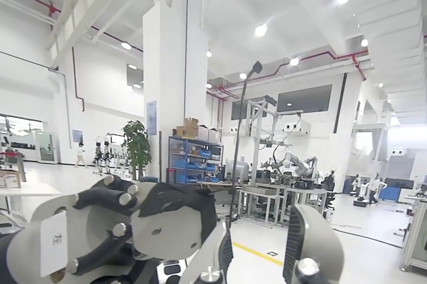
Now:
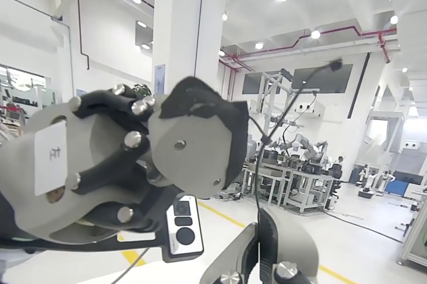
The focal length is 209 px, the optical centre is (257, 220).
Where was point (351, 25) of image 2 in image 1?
[326, 51]
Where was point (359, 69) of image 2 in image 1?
[339, 88]
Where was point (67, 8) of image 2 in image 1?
[62, 59]
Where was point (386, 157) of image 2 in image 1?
[375, 165]
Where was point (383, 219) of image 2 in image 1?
[381, 226]
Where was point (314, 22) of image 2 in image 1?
[291, 51]
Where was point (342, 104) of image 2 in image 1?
[326, 121]
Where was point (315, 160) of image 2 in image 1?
[307, 176]
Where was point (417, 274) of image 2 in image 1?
[422, 279]
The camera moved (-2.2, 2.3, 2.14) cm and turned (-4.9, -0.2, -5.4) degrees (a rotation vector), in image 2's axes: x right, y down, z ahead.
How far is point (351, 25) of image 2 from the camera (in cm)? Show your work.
Same point in image 1: (326, 51)
Lens distortion: small
Without the rotation = (326, 51) rotated by (4.9, 0.2, 5.4) degrees = (350, 27)
Parallax in y = 27 - 25 = 2 px, too small to triangulate
Estimated depth ~ 486.6 cm
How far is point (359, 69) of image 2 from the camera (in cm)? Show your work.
Same point in image 1: (339, 88)
Lens distortion: small
Without the rotation = (339, 88) rotated by (4.9, 0.2, 5.4) degrees = (358, 70)
Parallax in x = 358 - 359 = -1 px, too small to triangulate
Estimated depth ~ 568.3 cm
